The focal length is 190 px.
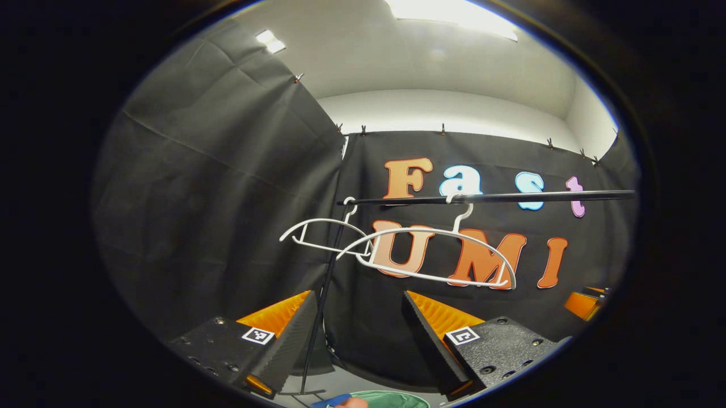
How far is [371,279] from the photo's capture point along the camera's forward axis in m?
0.588

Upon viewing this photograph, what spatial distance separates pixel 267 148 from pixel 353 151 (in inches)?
17.32

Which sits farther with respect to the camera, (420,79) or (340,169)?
(420,79)

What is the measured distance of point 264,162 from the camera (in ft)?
1.392

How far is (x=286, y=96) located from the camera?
445 millimetres

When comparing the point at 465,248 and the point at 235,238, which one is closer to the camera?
the point at 235,238

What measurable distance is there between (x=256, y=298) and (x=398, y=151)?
790 mm

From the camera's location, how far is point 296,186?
1.788ft

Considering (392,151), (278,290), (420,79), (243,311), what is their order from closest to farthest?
(243,311) < (278,290) < (392,151) < (420,79)

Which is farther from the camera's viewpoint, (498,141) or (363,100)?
(363,100)

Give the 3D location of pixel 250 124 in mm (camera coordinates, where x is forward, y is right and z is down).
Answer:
(361, -284, -237)

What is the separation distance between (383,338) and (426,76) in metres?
2.284

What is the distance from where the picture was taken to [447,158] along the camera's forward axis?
0.637 meters

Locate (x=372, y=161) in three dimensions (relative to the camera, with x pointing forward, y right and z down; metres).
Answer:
(0.750, 0.047, -0.210)

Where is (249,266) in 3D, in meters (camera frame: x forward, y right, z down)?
(0.372, -0.283, 0.176)

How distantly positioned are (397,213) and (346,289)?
36.7 cm

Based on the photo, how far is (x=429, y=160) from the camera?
0.665m

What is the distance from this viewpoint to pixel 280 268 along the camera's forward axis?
0.466 m

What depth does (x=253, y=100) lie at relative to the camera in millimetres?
344

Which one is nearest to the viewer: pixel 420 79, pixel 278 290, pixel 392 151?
pixel 278 290

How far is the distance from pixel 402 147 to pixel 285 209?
55.1cm

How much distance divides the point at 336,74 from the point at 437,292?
7.214 feet

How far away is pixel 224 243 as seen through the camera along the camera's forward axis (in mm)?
316
